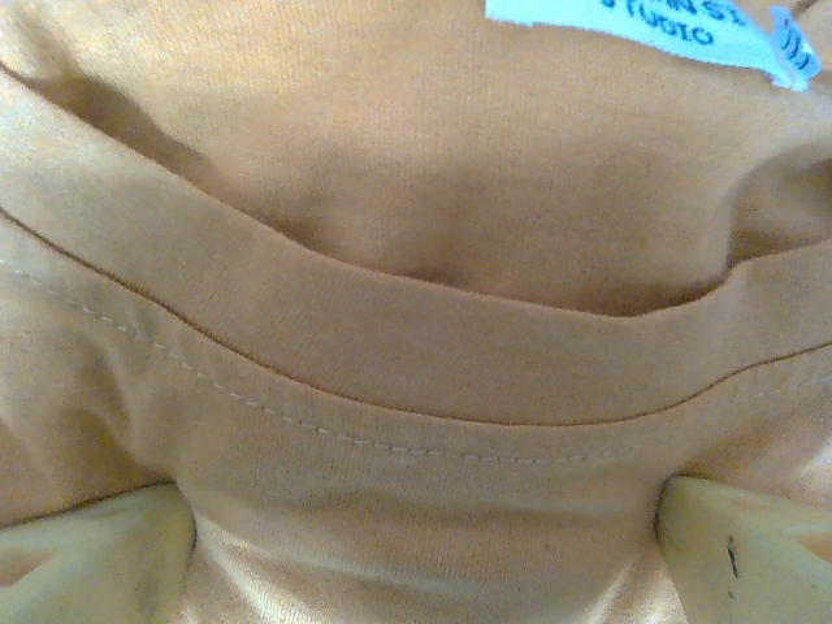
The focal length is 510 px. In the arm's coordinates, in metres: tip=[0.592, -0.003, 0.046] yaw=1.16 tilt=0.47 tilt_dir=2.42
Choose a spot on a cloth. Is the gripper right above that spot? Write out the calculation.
Cloth: pixel (411, 280)
Going straight down, the gripper lands at: (426, 505)
Error right in the image: about -0.005 m
Error up in the image: about 0.041 m
Image right, in the arm's axes = (cos(yaw), sin(yaw)) = (cos(1.16), sin(1.16)) = (0.399, 0.917)
Image up, in the arm's axes = (-sin(yaw), cos(yaw)) = (-0.917, 0.399)
Move = error right * image right + error up * image up = -0.005 * (0.399, 0.917) + 0.041 * (-0.917, 0.399) = (-0.040, 0.012) m
Target = tip + move = (0.592, -0.003) + (-0.040, 0.012) = (0.552, 0.009) m
Distance to move = sqrt((-0.040)^2 + 0.012^2) = 0.042 m
Lined up (within 0.02 m)? 0.042 >= 0.02, so no
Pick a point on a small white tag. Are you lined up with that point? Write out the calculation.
Small white tag: pixel (703, 31)
Going straight down, the gripper lands at: (426, 505)
Error right in the image: about 0.041 m
Error up in the image: about 0.079 m
Image right, in the arm's axes = (cos(yaw), sin(yaw)) = (cos(1.16), sin(1.16)) = (0.399, 0.917)
Image up, in the arm's axes = (-sin(yaw), cos(yaw)) = (-0.917, 0.399)
Move = error right * image right + error up * image up = 0.041 * (0.399, 0.917) + 0.079 * (-0.917, 0.399) = (-0.056, 0.069) m
Target = tip + move = (0.592, -0.003) + (-0.056, 0.069) = (0.536, 0.066) m
Distance to move = sqrt((-0.056)^2 + 0.069^2) = 0.089 m
Lined up (within 0.02 m)? 0.089 >= 0.02, so no
